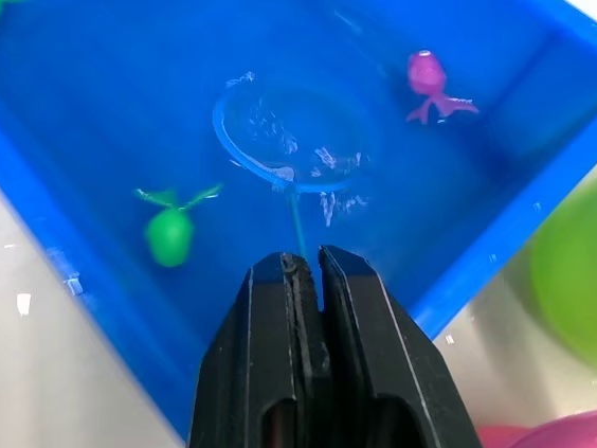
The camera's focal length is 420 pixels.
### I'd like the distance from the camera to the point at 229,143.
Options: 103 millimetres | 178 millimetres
178 millimetres

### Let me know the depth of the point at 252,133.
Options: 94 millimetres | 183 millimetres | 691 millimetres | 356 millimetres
183 millimetres

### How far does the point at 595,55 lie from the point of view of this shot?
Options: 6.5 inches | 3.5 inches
6.5 inches

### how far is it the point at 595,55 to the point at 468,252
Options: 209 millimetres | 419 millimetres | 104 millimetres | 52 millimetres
104 millimetres

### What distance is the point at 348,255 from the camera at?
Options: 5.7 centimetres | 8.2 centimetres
8.2 centimetres

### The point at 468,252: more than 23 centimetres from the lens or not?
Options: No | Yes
No

